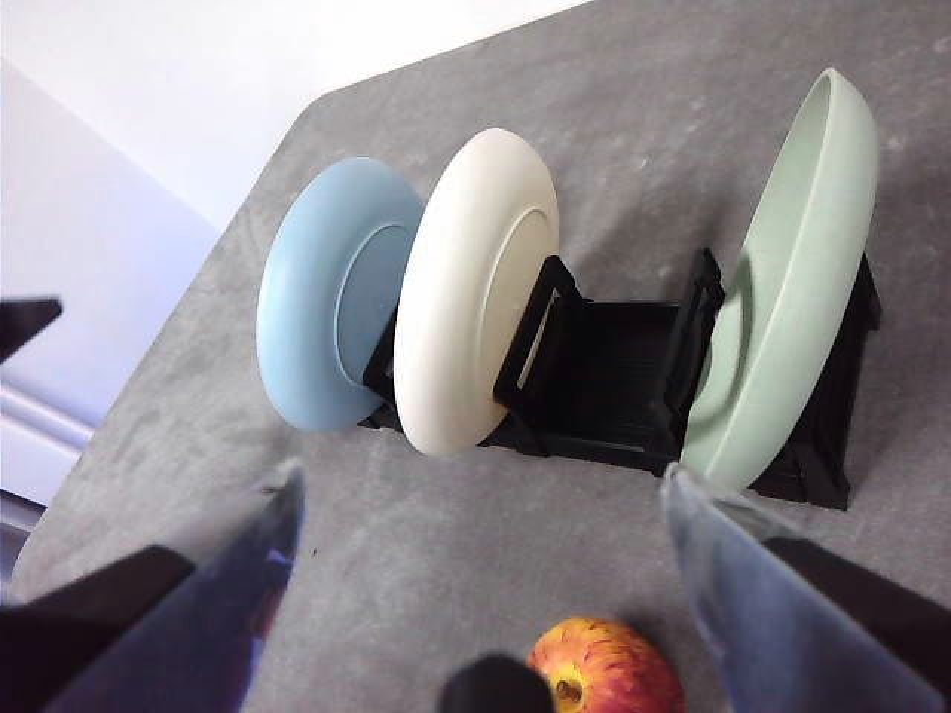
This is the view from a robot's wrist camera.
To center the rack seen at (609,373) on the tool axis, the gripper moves 8.2 centimetres to the right and 10.0 centimetres down.
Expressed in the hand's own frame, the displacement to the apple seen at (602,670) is 5.0 centimetres to the right, 15.8 centimetres down and 10.4 centimetres forward.
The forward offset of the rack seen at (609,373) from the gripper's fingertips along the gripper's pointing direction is 29.3 centimetres.
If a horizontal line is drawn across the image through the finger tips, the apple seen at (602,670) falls below it.
